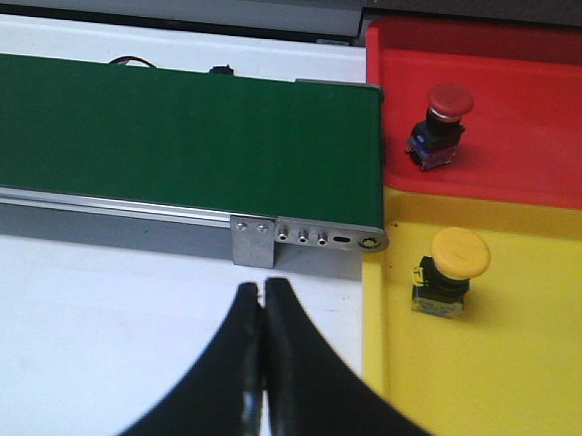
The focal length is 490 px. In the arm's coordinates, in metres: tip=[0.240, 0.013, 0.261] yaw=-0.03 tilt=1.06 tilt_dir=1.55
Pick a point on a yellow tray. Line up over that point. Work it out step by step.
Yellow tray: pixel (499, 371)
Spot straight below the gripper: below the image
Offset right in the image: about 0.155 m
Offset up in the image: about 0.076 m
Image right, in the arm's axes = (cos(yaw), sin(yaw)) = (cos(-0.03), sin(-0.03)) = (1.000, -0.030)
Image up, in the arm's axes = (-sin(yaw), cos(yaw)) = (0.030, 1.000)
Move = offset right * image right + offset up * image up = 0.155 * (1.000, -0.030) + 0.076 * (0.030, 1.000) = (0.157, 0.071) m
New position = tip + move = (0.240, 0.013) + (0.157, 0.071) = (0.397, 0.084) m
Distance to move = sqrt(0.157^2 + 0.071^2) = 0.172 m
Lined up to begin with (within 0.02 m)? 0.172 >= 0.02, so no
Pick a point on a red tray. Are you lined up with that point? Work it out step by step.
Red tray: pixel (521, 153)
Spot straight below the gripper: below the image
Offset right in the image: about 0.238 m
Offset up in the image: about 0.280 m
Image right, in the arm's axes = (cos(yaw), sin(yaw)) = (cos(-0.03), sin(-0.03)) = (1.000, -0.030)
Image up, in the arm's axes = (-sin(yaw), cos(yaw)) = (0.030, 1.000)
Move = offset right * image right + offset up * image up = 0.238 * (1.000, -0.030) + 0.280 * (0.030, 1.000) = (0.246, 0.273) m
New position = tip + move = (0.240, 0.013) + (0.246, 0.273) = (0.486, 0.286) m
Distance to move = sqrt(0.246^2 + 0.273^2) = 0.367 m
Lined up (within 0.02 m)? 0.367 >= 0.02, so no
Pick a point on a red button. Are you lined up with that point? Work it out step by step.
Red button: pixel (449, 99)
Spot straight below the gripper: below the image
Offset right in the image: about 0.149 m
Offset up in the image: about 0.272 m
Image right, in the arm's axes = (cos(yaw), sin(yaw)) = (cos(-0.03), sin(-0.03)) = (1.000, -0.030)
Image up, in the arm's axes = (-sin(yaw), cos(yaw)) = (0.030, 1.000)
Move = offset right * image right + offset up * image up = 0.149 * (1.000, -0.030) + 0.272 * (0.030, 1.000) = (0.157, 0.268) m
New position = tip + move = (0.240, 0.013) + (0.157, 0.268) = (0.397, 0.281) m
Distance to move = sqrt(0.157^2 + 0.268^2) = 0.311 m
Lined up (within 0.02 m)? 0.311 >= 0.02, so no
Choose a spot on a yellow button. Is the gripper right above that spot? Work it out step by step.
Yellow button: pixel (460, 255)
Spot straight below the gripper: below the image
Offset right in the image: about 0.121 m
Offset up in the image: about 0.125 m
Image right, in the arm's axes = (cos(yaw), sin(yaw)) = (cos(-0.03), sin(-0.03)) = (1.000, -0.030)
Image up, in the arm's axes = (-sin(yaw), cos(yaw)) = (0.030, 1.000)
Move = offset right * image right + offset up * image up = 0.121 * (1.000, -0.030) + 0.125 * (0.030, 1.000) = (0.125, 0.121) m
New position = tip + move = (0.240, 0.013) + (0.125, 0.121) = (0.365, 0.134) m
Distance to move = sqrt(0.125^2 + 0.121^2) = 0.174 m
Lined up (within 0.02 m)? 0.174 >= 0.02, so no
